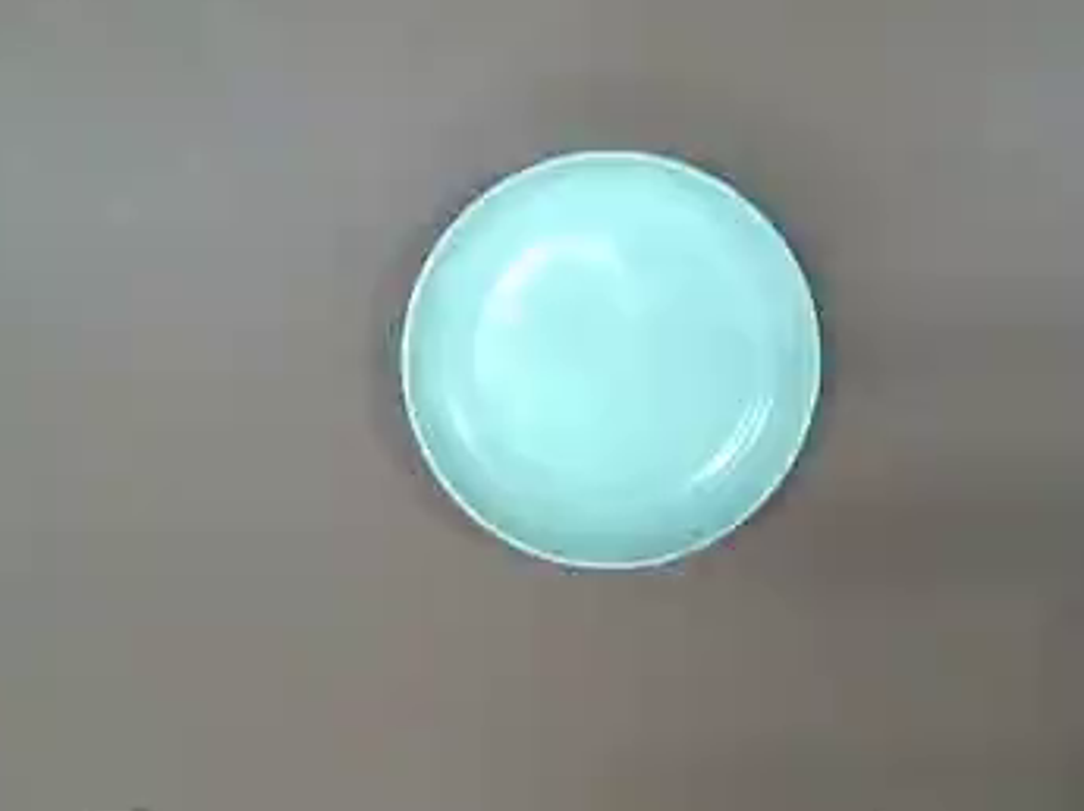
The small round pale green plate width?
19.9cm.
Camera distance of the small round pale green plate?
59.0cm.
